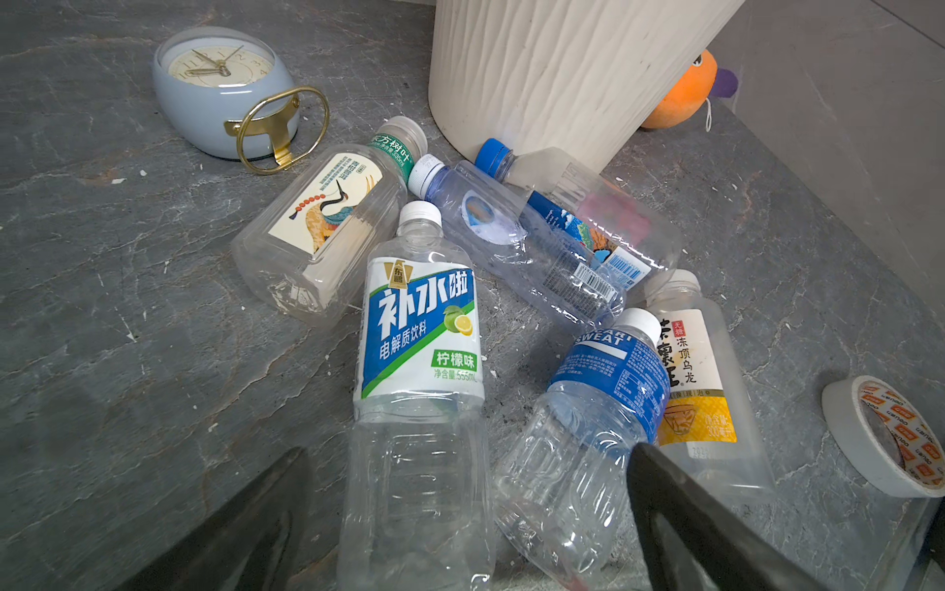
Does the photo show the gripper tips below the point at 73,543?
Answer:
no
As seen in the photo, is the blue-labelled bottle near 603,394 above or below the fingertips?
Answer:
above
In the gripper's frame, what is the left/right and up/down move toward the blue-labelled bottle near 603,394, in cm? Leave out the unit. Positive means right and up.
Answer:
[7.3, -4.6]
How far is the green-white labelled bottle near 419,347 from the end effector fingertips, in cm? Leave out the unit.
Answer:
7.4
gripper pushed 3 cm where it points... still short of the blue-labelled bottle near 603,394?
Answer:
yes
